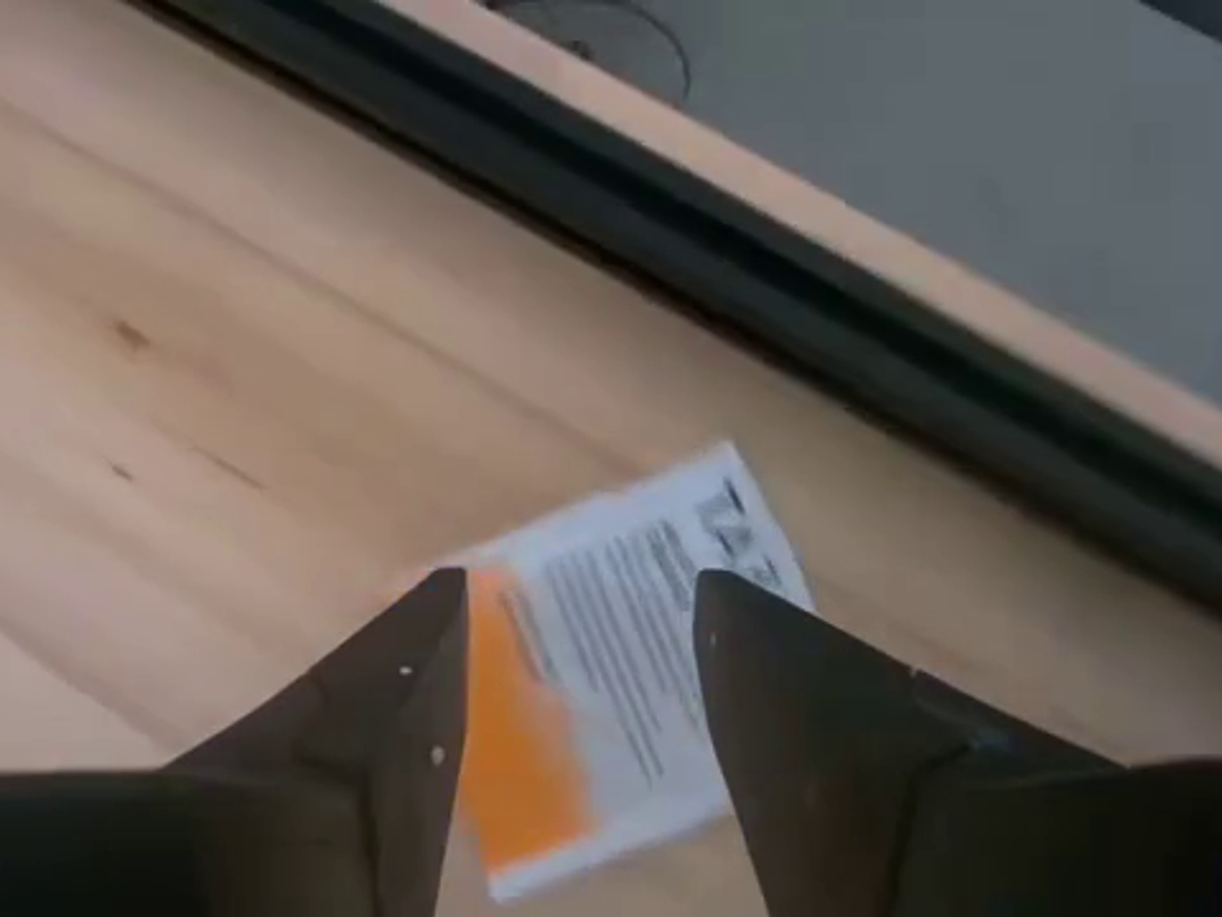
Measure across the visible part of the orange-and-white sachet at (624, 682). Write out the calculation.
True size ≈ 6.7 cm
Opposite edges: (555, 515), (686, 830)
Size in pixels = √((686 − 555)² + (830 − 515)²) = 341 px
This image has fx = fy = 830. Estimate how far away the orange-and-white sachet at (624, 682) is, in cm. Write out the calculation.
Distance = focal length × true size / size in pixels = 830 × 6.7 / 341 = 16.3 cm
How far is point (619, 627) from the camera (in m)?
0.17
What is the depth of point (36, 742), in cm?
16.6
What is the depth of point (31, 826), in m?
0.04
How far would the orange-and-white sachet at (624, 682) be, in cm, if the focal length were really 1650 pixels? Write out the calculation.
Distance = focal length × true size / size in pixels = 1650 × 6.7 / 341 = 32.4 cm
